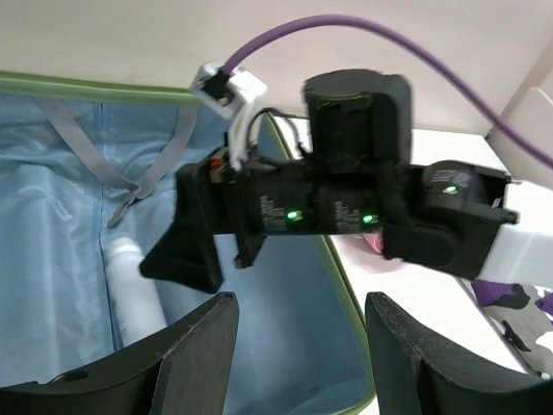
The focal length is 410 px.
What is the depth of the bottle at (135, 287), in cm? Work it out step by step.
Real span ~ 4.6 cm
Opposite edges: (110, 295), (154, 283)
Apparent span = sqrt((154 - 110)**2 + (295 - 283)**2) = 46 px
Distance = focal length * real span / apparent span = 410 * 4.6 / 46 = 41.0 cm
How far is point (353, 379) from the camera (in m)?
0.381
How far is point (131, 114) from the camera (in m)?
0.483
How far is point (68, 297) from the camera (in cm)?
40.4
